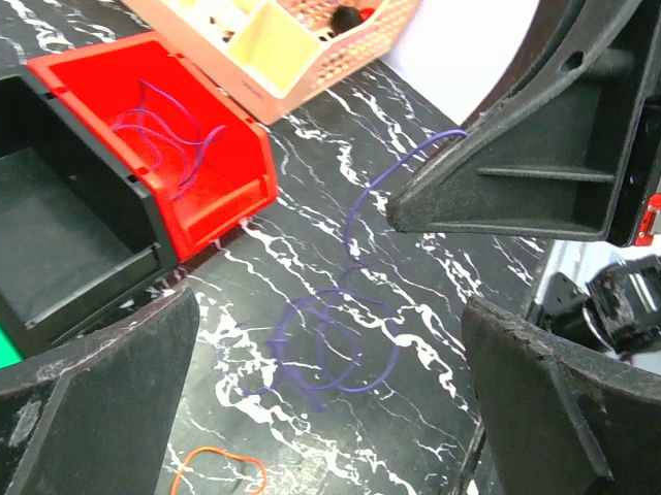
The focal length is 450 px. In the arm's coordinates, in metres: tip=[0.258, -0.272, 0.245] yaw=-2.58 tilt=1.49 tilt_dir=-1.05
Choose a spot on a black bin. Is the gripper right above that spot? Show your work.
Black bin: pixel (26, 201)
Spot straight below the gripper: (197, 439)
Offset right in the picture ≈ -0.165 m
Offset up in the picture ≈ 0.163 m
Picture right, in the arm's axes = (cos(yaw), sin(yaw)) = (cos(-2.58), sin(-2.58)) = (-0.846, -0.533)
Picture up, in the arm's axes = (-sin(yaw), cos(yaw)) = (0.533, -0.846)
Move = offset right × picture right + offset up × picture up = -0.165 × (-0.846, -0.533) + 0.163 × (0.533, -0.846) = (0.226, -0.050) m
Target = tip + move = (0.258, -0.272) + (0.226, -0.050) = (0.484, -0.322) m
Length of the move = √(0.226² + (-0.050)²) = 0.231 m
Lined up (within 0.02 m)? 0.231 ≥ 0.02, so no
